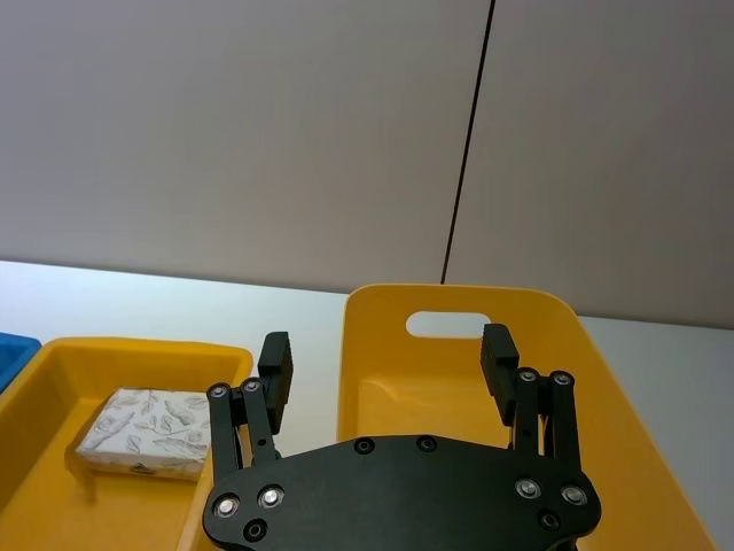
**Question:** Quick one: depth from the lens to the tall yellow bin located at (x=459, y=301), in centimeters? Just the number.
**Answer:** 41.1

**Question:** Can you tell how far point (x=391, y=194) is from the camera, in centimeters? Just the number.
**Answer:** 48.7

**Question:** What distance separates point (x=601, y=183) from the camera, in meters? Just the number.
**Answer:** 0.457

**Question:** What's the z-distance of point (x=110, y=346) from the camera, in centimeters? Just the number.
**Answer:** 37.1

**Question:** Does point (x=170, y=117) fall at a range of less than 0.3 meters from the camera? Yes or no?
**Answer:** No

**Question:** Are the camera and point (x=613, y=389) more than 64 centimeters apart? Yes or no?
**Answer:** No

